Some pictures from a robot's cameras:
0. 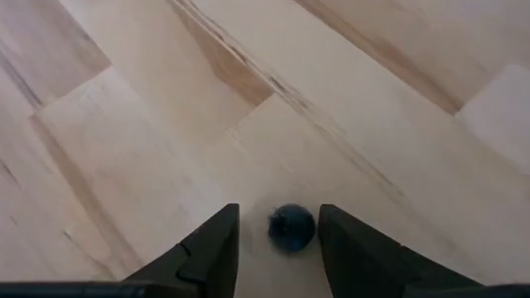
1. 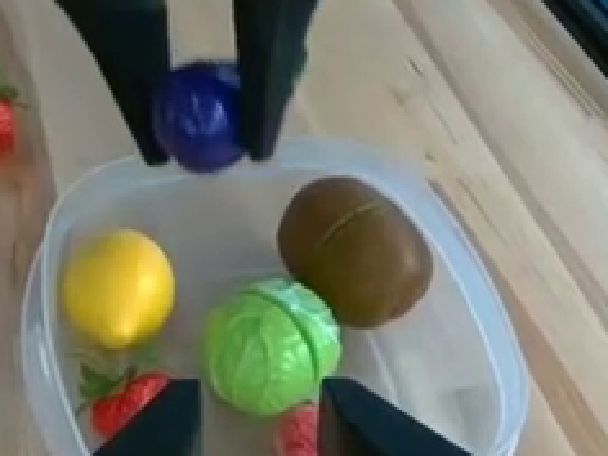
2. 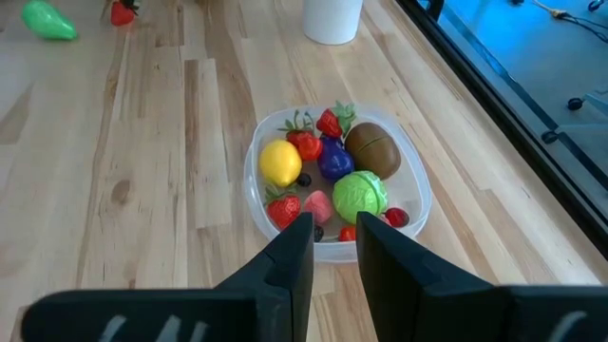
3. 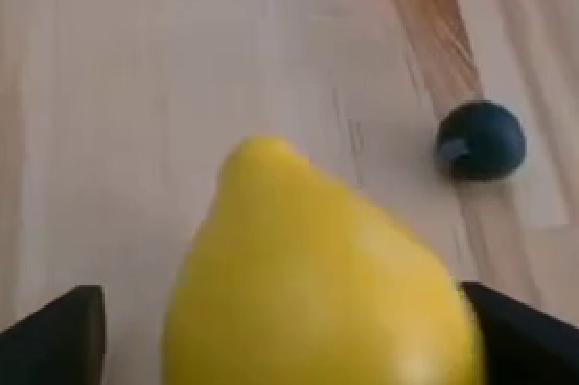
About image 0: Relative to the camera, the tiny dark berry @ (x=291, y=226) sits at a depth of 10.7 cm.
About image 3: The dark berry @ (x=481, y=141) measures 1.6 cm across.
